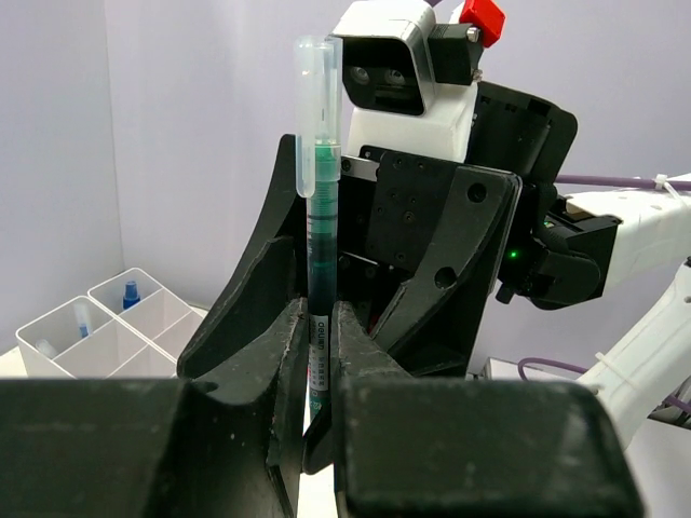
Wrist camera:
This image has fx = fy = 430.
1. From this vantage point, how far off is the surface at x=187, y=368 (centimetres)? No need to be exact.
approximately 17 centimetres
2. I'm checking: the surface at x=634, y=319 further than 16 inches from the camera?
yes
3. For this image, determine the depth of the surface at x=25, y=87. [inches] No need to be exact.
approximately 23 inches
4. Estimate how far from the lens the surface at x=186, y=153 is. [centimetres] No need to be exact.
approximately 74 centimetres
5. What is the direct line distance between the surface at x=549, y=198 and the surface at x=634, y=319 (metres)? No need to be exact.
approximately 0.56 metres
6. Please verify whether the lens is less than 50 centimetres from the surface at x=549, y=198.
yes
